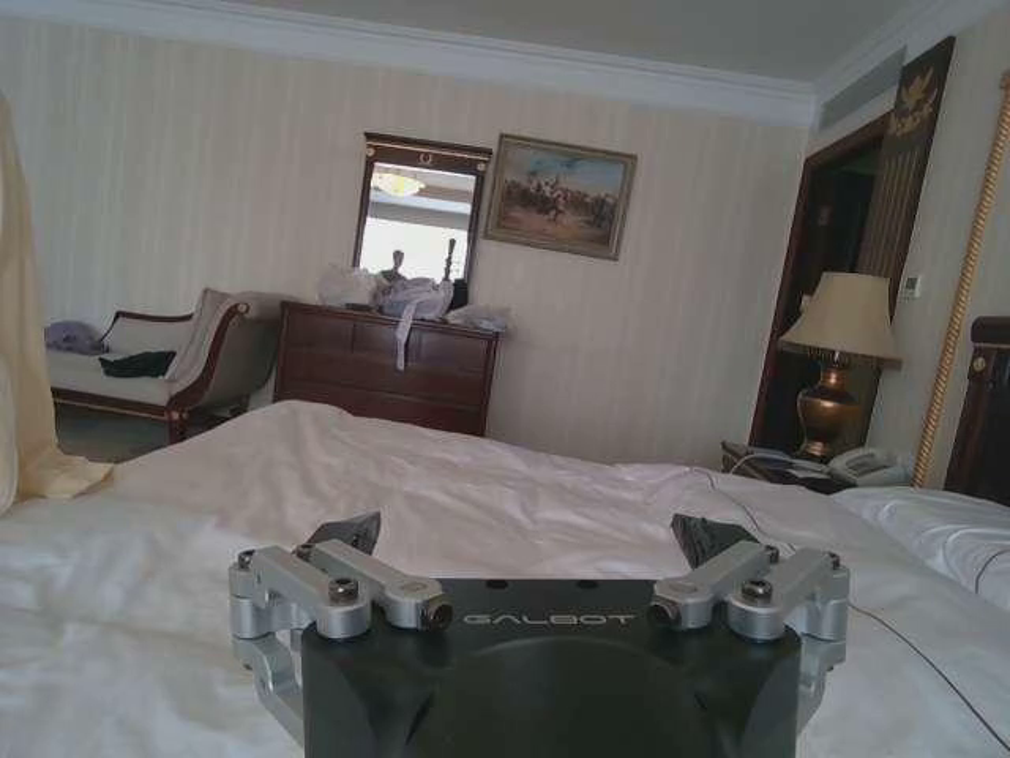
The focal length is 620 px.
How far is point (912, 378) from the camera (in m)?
2.265
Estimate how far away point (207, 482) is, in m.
1.084
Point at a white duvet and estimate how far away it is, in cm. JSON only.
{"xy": [117, 667], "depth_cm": 54.1}
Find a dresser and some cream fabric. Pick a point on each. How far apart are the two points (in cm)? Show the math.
Dresser: at (338, 354), depth ≈ 330.5 cm
Cream fabric: at (51, 474), depth ≈ 93.1 cm
Difference across the image ≈ 34.2 cm
Depth difference = 330.5 - 93.1 = 237.4 cm
Straight-line distance = sqrt(difference across the image^2 + depth difference^2) = sqrt(34.2^2 + 237.4^2) = 239.9 cm
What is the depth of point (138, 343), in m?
3.688
